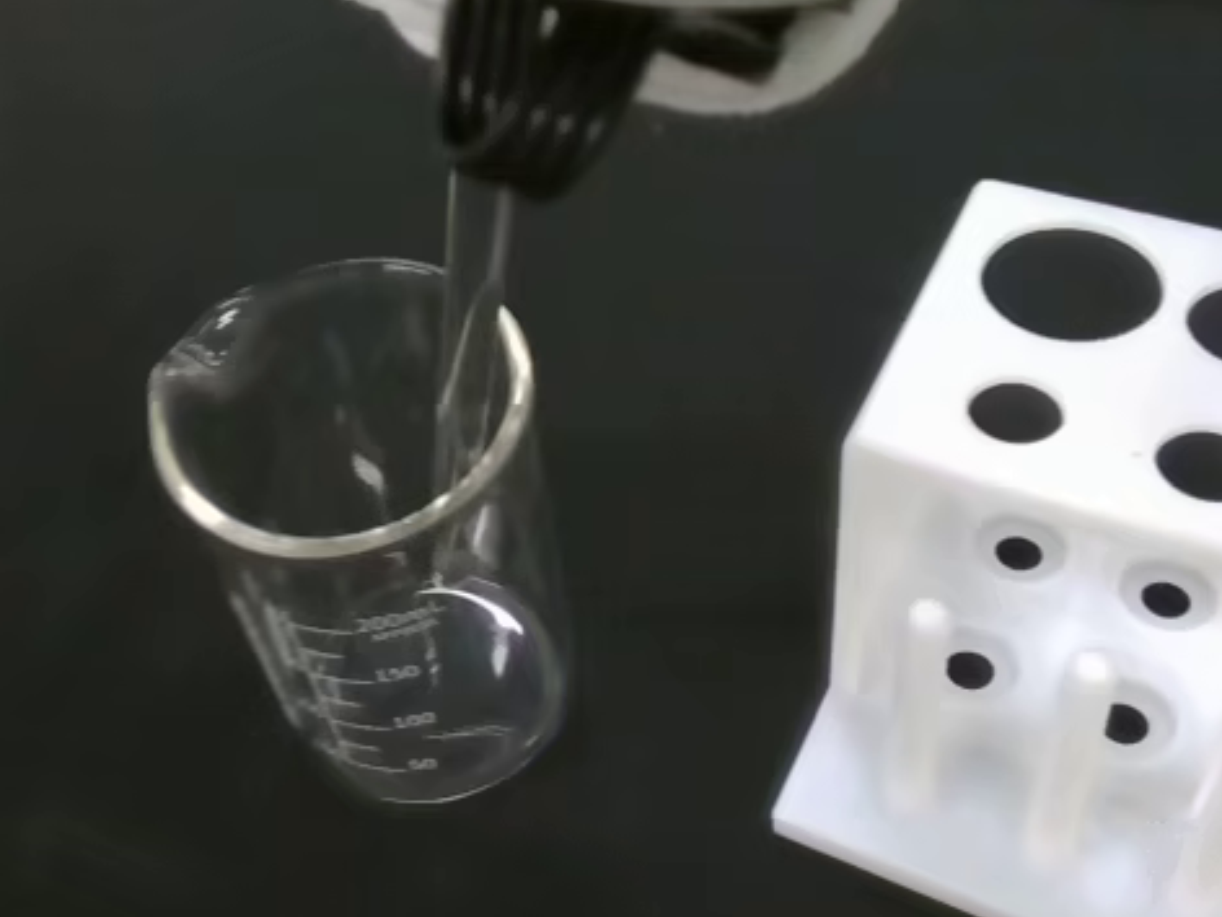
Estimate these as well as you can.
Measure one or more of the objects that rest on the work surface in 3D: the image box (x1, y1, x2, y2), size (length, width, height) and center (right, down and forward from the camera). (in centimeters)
1. clear glass beaker: [150, 259, 570, 803]; [6.9, 6.4, 9.8]; [-4.4, 1.9, 31.4] cm

